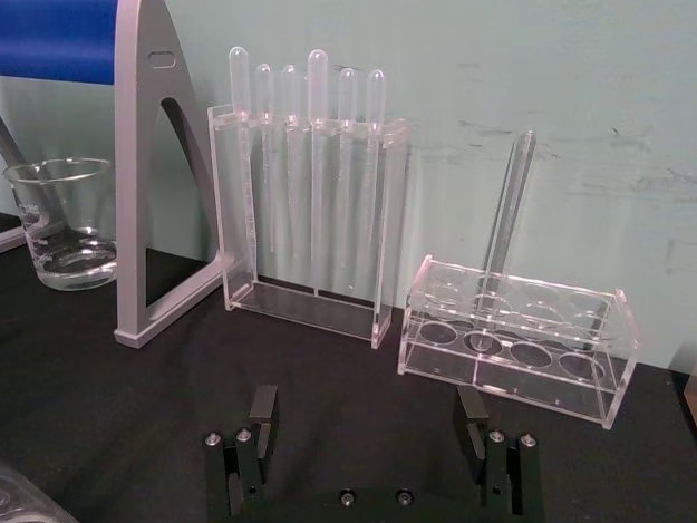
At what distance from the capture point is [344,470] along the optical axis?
26.8 centimetres

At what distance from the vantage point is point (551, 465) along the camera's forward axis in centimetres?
27.7

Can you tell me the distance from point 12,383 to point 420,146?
1.197 feet

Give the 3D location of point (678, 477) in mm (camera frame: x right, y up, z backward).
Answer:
(206, -135, -274)

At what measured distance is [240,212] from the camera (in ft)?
1.35

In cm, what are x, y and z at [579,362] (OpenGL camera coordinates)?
(18.8, -8.3, -35.6)

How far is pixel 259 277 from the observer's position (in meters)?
0.48

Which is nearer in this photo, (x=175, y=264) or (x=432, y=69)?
(x=432, y=69)

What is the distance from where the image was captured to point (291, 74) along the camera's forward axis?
32.0cm

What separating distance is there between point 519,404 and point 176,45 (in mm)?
380

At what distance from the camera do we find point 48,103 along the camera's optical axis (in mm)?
512

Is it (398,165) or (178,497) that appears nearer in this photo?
(178,497)

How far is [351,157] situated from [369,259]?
0.10 m

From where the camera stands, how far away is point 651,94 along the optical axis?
294mm

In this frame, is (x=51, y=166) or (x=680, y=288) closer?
(x=680, y=288)

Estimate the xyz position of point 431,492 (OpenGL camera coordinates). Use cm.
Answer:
(4.8, -13.5, -25.6)

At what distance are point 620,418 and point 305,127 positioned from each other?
0.31 metres

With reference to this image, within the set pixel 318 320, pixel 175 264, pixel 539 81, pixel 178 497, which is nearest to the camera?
pixel 178 497

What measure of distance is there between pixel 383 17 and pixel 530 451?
1.052 feet

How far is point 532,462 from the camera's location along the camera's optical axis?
132 millimetres

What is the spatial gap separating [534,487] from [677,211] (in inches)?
11.23

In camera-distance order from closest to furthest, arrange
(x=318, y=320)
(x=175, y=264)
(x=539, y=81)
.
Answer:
(x=539, y=81)
(x=318, y=320)
(x=175, y=264)

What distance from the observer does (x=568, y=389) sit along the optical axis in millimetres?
333
